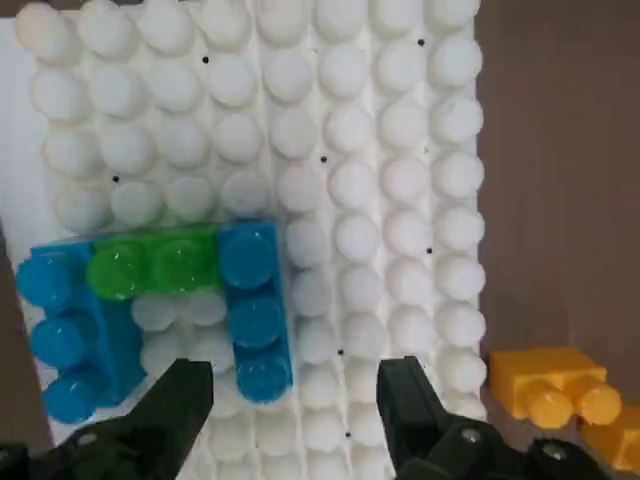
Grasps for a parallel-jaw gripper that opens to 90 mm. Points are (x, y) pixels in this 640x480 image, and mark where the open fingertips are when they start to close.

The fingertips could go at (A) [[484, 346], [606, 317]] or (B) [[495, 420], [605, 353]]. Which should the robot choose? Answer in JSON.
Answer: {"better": "B", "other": "misses"}

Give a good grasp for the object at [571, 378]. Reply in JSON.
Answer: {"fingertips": [[487, 401], [608, 367]]}

